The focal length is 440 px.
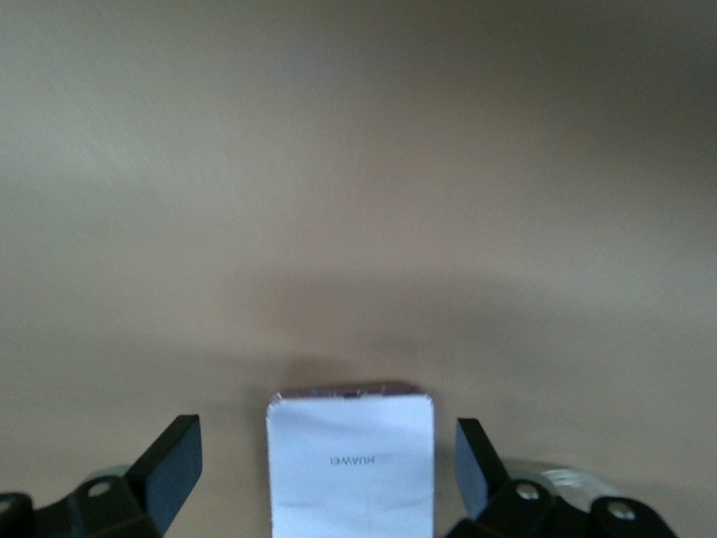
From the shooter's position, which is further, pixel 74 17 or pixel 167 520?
pixel 74 17

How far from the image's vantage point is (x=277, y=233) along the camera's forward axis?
192mm

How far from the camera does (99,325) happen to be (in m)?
0.188

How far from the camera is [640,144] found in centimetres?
20.4

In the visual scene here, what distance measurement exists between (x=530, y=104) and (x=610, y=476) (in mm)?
189

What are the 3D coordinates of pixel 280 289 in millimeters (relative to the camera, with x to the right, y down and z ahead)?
(-36, 9, 195)

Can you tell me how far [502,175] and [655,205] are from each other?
0.259 ft

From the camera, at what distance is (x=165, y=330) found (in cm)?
19.1

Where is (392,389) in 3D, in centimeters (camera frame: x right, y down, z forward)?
(1.5, 5.5, 20.2)

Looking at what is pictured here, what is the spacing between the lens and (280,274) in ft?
0.637

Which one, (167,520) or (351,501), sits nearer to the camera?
(167,520)

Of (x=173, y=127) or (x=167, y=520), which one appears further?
(x=173, y=127)

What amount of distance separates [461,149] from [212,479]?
7.50 inches

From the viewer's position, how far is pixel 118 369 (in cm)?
19.1

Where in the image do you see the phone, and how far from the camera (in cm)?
[348,460], 19.2 cm

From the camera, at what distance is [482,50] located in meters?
0.193

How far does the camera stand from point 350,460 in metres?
0.193

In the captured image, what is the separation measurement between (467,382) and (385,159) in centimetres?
11.2
